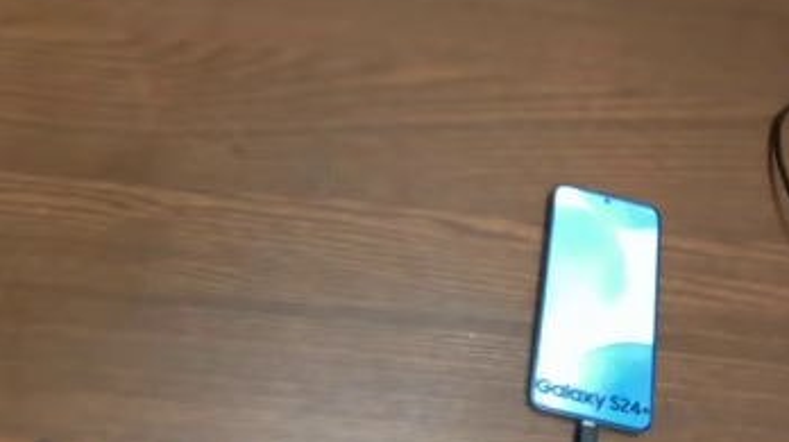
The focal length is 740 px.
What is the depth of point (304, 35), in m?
0.525
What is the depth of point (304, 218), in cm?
46.8
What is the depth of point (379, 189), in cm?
48.4
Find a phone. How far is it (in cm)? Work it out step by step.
Location: (592, 361)
Endpoints: (541, 302), (656, 315)
Apparent size = √((656 − 541)² + (315 − 302)²) = 116 px
Actual size ≈ 7.4 cm
Depth = focal length × actual size / apparent size = 740 × 7.4 / 116 = 47.2 cm
